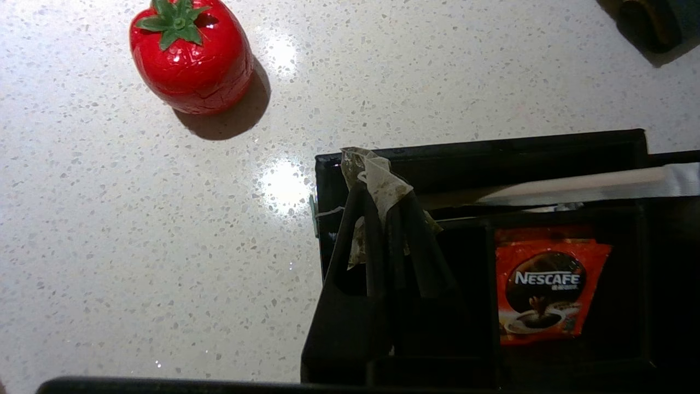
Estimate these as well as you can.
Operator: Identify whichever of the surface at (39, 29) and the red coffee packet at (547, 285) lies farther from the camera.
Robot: The surface at (39, 29)
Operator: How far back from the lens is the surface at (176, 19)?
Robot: 0.215 m
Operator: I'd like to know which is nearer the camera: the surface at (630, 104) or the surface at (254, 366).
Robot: The surface at (254, 366)
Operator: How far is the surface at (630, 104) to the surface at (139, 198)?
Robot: 0.385 m
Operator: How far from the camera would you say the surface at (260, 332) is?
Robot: 0.240 m
